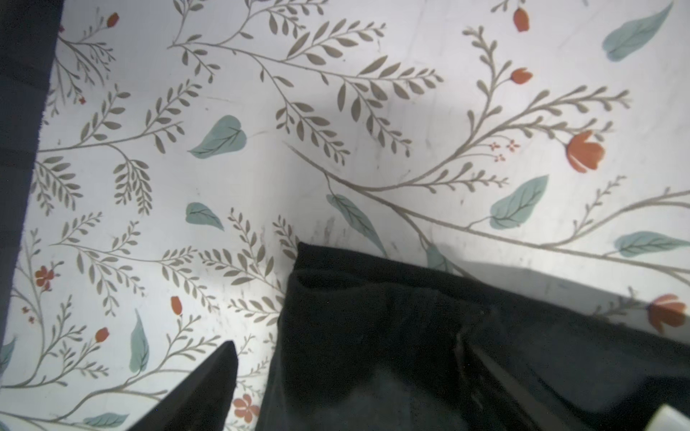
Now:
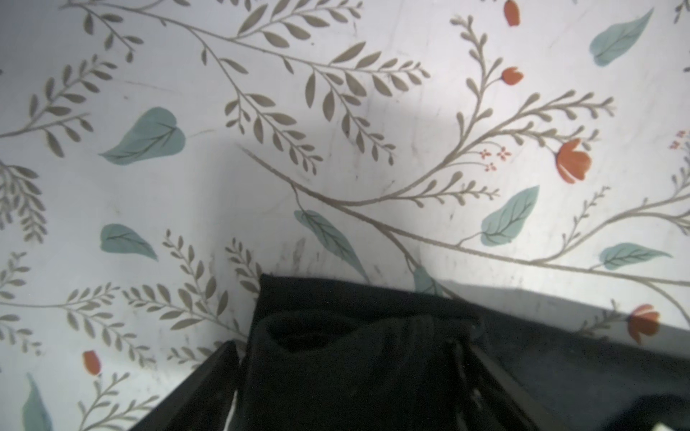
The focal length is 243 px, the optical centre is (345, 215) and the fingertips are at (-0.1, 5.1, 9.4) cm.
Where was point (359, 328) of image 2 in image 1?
[367, 285]
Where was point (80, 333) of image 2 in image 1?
[170, 282]
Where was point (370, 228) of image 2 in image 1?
[388, 210]
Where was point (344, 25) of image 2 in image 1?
[370, 43]
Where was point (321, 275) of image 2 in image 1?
[346, 247]
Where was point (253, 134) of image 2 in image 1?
[296, 133]
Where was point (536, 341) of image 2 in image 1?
[540, 315]
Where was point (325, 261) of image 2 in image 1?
[350, 237]
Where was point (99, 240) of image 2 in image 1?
[185, 214]
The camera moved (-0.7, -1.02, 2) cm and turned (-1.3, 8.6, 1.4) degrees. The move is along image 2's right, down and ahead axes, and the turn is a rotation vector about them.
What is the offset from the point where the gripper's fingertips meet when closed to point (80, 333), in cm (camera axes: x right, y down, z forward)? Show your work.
Match in image 1: (170, 282)
Lens distortion: small
With the camera's turn undone = (170, 282) rotated by (1.3, -8.6, -1.4) degrees = (111, 290)
Disparity in y = 290 − 333 = -43 px
Pixels from centre = 290 − 215 = 75 px
Depth = (focal length × move down − pixels from centre × move ahead) ÷ disparity = (243 × (-1.02) − 75 × 2) ÷ (-43) = (-247.86 − 150) ÷ (-43) = -397.86 ÷ (-43) = 9.3 cm
Right of the camera ≈ -10.2 cm
Down from the camera ≈ 4.2 cm
Offset = (right, down, depth) − fingertips = (-10.2, 4.2, 9.3) − (-0.1, 5.1, 9.4) = (-10.1, -0.9, -0.1) cm
Would the fingertips close on that exact spot? no
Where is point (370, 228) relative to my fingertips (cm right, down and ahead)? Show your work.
Match in image 1: (388, 210)
Lens distortion: small
With the camera's turn undone = (388, 210) rotated by (1.3, -8.6, -1.4) degrees = (351, 204)
Disparity in y = 204 − 228 = -24 px
Pixels from centre = 204 − 215 = -11 px
Depth = (focal length × move down − pixels from centre × move ahead) ÷ disparity = (243 × (-1.02) − (-11) × 2) ÷ (-24) = (-247.86 − (-22)) ÷ (-24) = -225.86 ÷ (-24) = 9.4 cm
Right of the camera = (x − centre x) × depth ÷ focal length = (370 − 345) × 9.4 ÷ 243 = 1.0 cm
Down from the camera = (y − centre y) × depth ÷ focal length = (228 − 215) × 9.4 ÷ 243 = 0.5 cm
Offset = (right, down, depth) − fingertips = (1.0, 0.5, 9.4) − (-0.1, 5.1, 9.4) = (1.1, -4.6, 0.0) cm
Would the fingertips close on that exact spot? no
